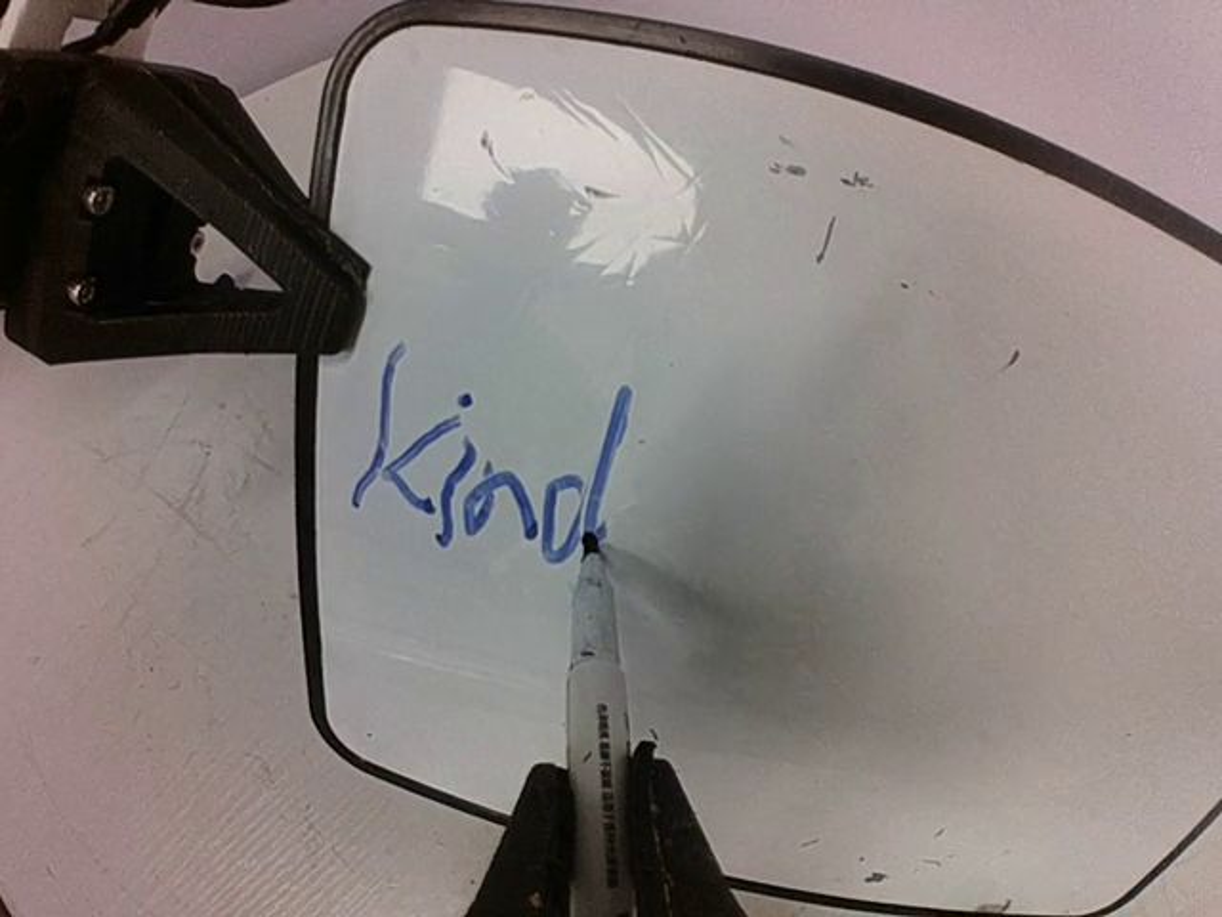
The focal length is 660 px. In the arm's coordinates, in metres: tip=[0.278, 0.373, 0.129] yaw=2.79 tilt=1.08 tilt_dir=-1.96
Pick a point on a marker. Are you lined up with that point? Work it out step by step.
Marker: pixel (596, 677)
Spot straight below the gripper: (611, 793)
Gap right in the picture ~ -0.003 m
Gap up in the picture ~ 0.017 m
Picture right, in the arm's axes = (cos(yaw), sin(yaw)) = (cos(2.79), sin(2.79)) = (-0.939, 0.344)
Picture up, in the arm's axes = (-sin(yaw), cos(yaw)) = (-0.344, -0.939)
Move = gap right * picture right + gap up * picture up = -0.003 * (-0.939, 0.344) + 0.017 * (-0.344, -0.939) = (-0.003, -0.017) m
Goal = tip + move = (0.278, 0.373) + (-0.003, -0.017) = (0.275, 0.356) m
Length of the move = sqrt((-0.003)**2 + (-0.017)**2) = 0.017 m
Lined up (within 0.02 m)? 0.017 < 0.02, so yes
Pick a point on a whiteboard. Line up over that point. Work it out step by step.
Whiteboard: pixel (871, 386)
Spot straight below the gripper: (611, 793)
Gap right in the picture ~ 0.045 m
Gap up in the picture ~ 0.061 m
Picture right, in the arm's axes = (cos(yaw), sin(yaw)) = (cos(2.79), sin(2.79)) = (-0.939, 0.344)
Picture up, in the arm's axes = (-sin(yaw), cos(yaw)) = (-0.344, -0.939)
Move = gap right * picture right + gap up * picture up = 0.045 * (-0.939, 0.344) + 0.061 * (-0.344, -0.939) = (-0.063, -0.042) m
Goal = tip + move = (0.278, 0.373) + (-0.063, -0.042) = (0.215, 0.331) m
Length of the move = sqrt((-0.063)**2 + (-0.042)**2) = 0.076 m
Lined up before the move (within 0.02 m)? 0.076 >= 0.02, so no
